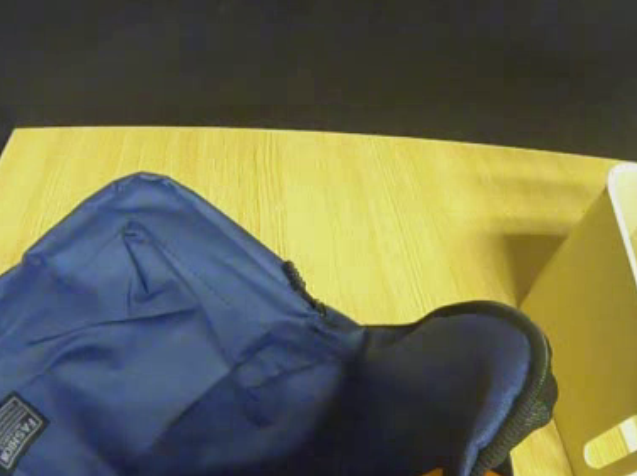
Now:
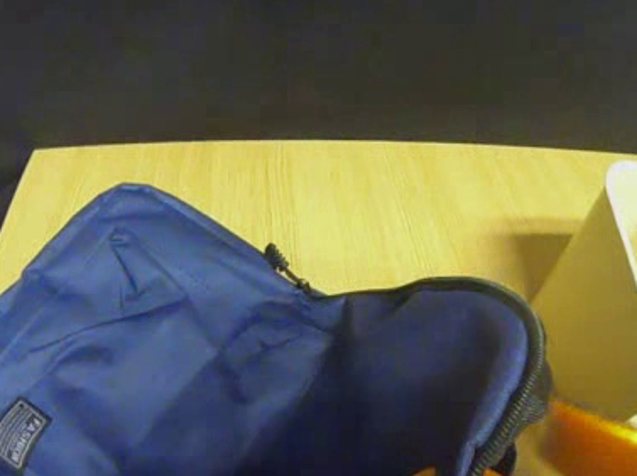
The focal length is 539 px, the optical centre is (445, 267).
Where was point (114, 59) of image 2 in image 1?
[107, 38]
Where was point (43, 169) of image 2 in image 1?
[23, 149]
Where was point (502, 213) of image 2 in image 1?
[492, 212]
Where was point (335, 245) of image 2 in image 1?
[324, 239]
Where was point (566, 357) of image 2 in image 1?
[564, 361]
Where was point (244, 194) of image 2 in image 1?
[231, 183]
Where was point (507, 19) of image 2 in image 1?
[511, 17]
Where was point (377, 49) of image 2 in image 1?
[378, 41]
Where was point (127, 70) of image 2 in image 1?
[120, 50]
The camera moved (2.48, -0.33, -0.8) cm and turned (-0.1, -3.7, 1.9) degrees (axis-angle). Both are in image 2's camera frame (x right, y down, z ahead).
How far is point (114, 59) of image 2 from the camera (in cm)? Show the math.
Same point in image 1: (107, 38)
Lens distortion: too large to triangulate
Depth by eye ≈ 40.8 cm
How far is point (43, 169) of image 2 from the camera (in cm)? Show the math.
Same point in image 1: (23, 149)
Lens distortion: too large to triangulate
Depth by eye ≈ 46.7 cm
